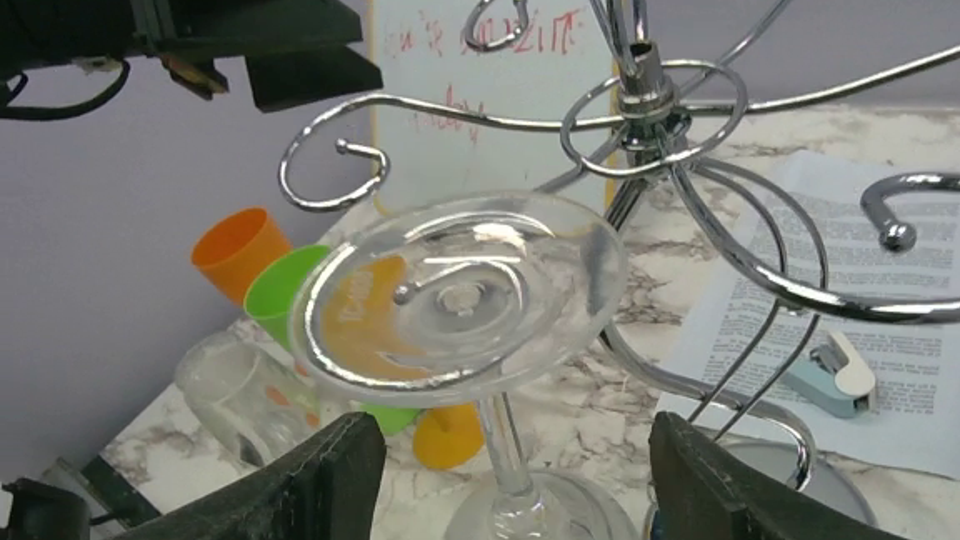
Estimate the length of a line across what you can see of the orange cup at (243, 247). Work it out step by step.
Real span ~ 8.0 cm
Opposite edges: (213, 282), (272, 216)
Apparent span = sqrt((272 - 213)**2 + (282 - 216)**2) = 89 px
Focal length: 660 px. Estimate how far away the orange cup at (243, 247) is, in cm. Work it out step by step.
Distance from the camera = focal length * real span / apparent span = 660 * 8.0 / 89 = 59.3 cm
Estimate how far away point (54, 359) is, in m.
0.721
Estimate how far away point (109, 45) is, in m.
0.316
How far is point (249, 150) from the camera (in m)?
0.837
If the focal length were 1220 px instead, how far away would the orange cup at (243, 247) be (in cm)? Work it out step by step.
Distance from the camera = focal length * real span / apparent span = 1220 * 8.0 / 89 = 109.7 cm
